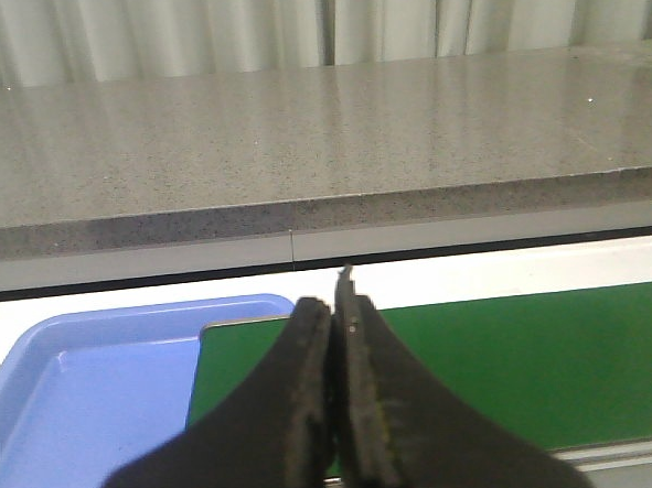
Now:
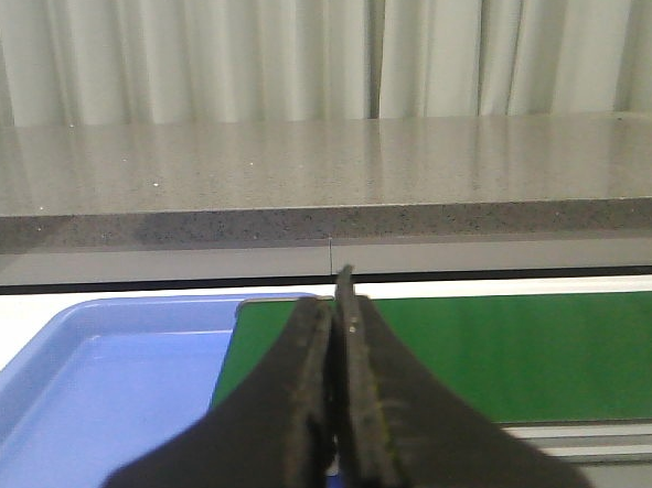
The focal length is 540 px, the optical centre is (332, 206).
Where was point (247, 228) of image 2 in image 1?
[205, 227]
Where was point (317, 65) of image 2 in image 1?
[266, 10]
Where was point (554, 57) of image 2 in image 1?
out of view
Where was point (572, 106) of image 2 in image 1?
[529, 42]
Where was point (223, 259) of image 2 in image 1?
[184, 256]
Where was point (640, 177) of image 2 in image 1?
[590, 146]
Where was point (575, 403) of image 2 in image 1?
[518, 432]
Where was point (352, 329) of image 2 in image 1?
on the gripper
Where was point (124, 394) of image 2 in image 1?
[97, 421]
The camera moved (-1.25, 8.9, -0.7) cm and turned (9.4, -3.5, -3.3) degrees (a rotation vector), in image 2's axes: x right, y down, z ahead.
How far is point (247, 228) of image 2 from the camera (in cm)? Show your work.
Same point in image 1: (205, 227)
Lens distortion: small
With the camera's turn undone = (205, 227) rotated by (-9.4, 3.5, 3.3) degrees = (234, 310)
Disparity in y = 310 − 228 = 82 px
Pixels from centre = 310 − 206 = 104 px
Depth = (focal length × move down − pixels from centre × move ahead) / disparity = (540 × 8.9 − 104 × (-0.7)) / 82 = (4806 − (-72.8)) / 82 = 4878.8 / 82 = 59.5 cm
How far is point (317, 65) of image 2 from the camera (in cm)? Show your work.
Same point in image 1: (266, 10)
Lens distortion: small
With the camera's turn undone = (266, 10) rotated by (-9.4, 3.5, 3.3) degrees = (310, 104)
Disparity in y = 104 − 65 = 39 px
Pixels from centre = 104 − 206 = -102 px
Depth = (focal length × move down − pixels from centre × move ahead) / disparity = (540 × 8.9 − (-102) × (-0.7)) / 39 = (4806 − 71.4) / 39 = 4734.6 / 39 = 121.4 cm
